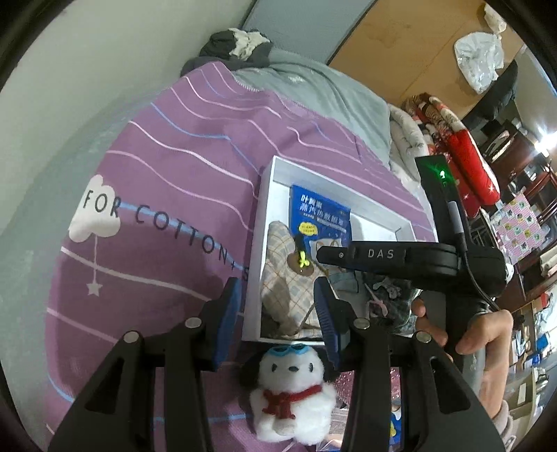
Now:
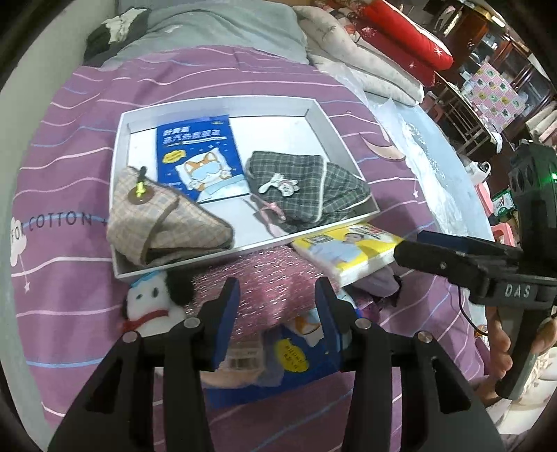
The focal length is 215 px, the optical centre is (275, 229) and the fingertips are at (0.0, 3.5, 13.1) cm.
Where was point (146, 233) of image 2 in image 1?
[306, 309]
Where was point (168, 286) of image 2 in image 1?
[321, 363]
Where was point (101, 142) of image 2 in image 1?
[242, 170]
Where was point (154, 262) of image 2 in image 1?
[296, 334]
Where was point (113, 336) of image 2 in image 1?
[228, 397]
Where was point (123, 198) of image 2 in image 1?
[284, 259]
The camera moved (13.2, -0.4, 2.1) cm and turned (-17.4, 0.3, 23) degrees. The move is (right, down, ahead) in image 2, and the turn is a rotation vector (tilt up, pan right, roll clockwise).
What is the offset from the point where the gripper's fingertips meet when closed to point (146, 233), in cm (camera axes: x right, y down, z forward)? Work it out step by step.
Same point in image 1: (306, 309)
Lens distortion: too large to triangulate
Depth by eye ≈ 13.9 cm
Right of the camera ≈ -9.7 cm
Down from the camera ≈ 0.3 cm
Offset = (right, down, depth) - fingertips = (-9.7, 0.3, 13.9) - (0.0, 3.5, 13.1) = (-9.7, -3.2, 0.8) cm
Between the fingers? no
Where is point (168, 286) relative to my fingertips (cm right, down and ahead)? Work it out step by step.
Same point in image 1: (321, 363)
Lens distortion: too large to triangulate
Depth by eye ≈ 12.9 cm
Right of the camera ≈ -7.3 cm
Down from the camera ≈ 3.9 cm
Offset = (right, down, depth) - fingertips = (-7.3, 3.9, 12.9) - (0.0, 3.5, 13.1) = (-7.3, 0.4, -0.2) cm
Between the fingers? no
